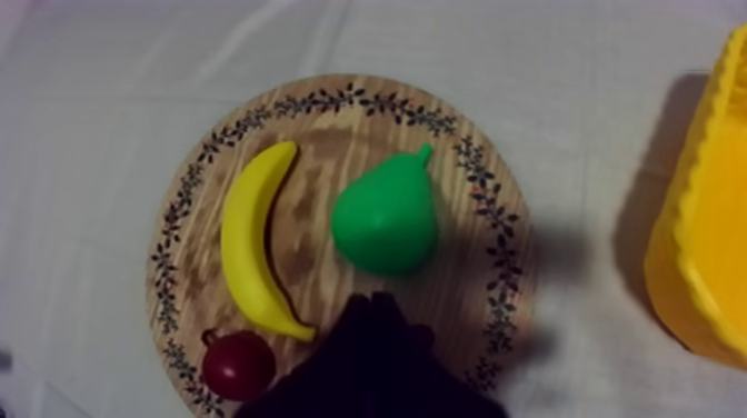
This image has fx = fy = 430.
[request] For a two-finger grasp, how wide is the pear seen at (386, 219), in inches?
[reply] 2.6 in.
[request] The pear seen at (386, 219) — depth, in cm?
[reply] 26.0 cm.
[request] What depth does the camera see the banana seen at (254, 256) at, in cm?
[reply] 28.9 cm.
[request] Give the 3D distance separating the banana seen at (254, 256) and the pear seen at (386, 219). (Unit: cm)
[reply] 10.0 cm.
